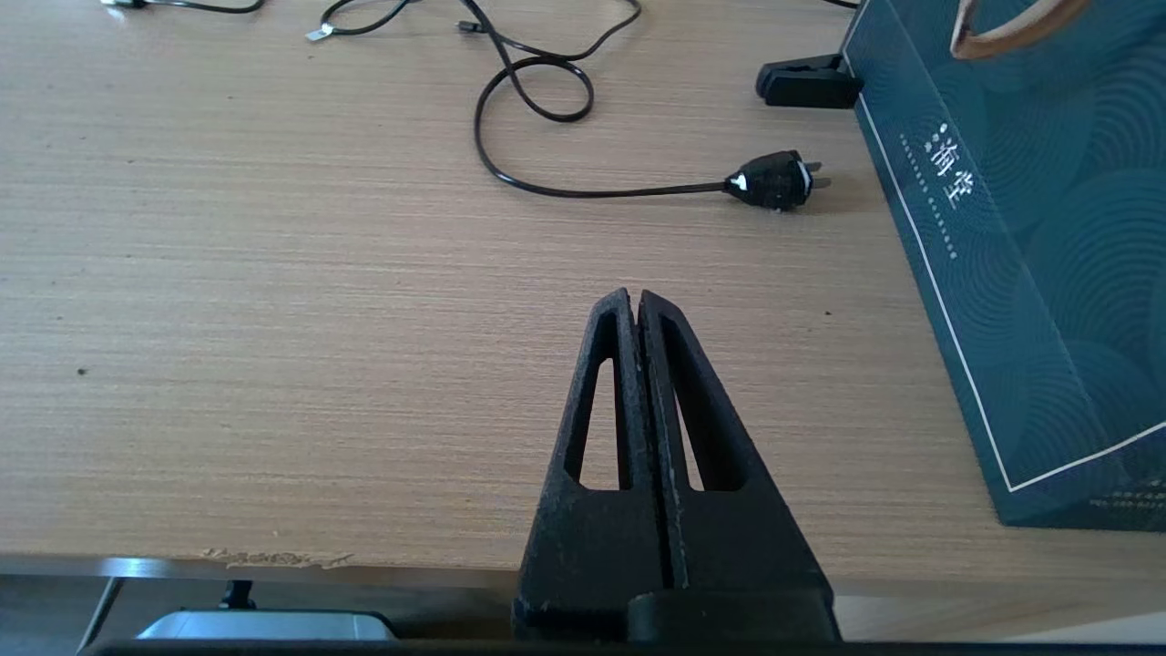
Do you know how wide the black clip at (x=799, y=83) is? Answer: About 1.2 in.
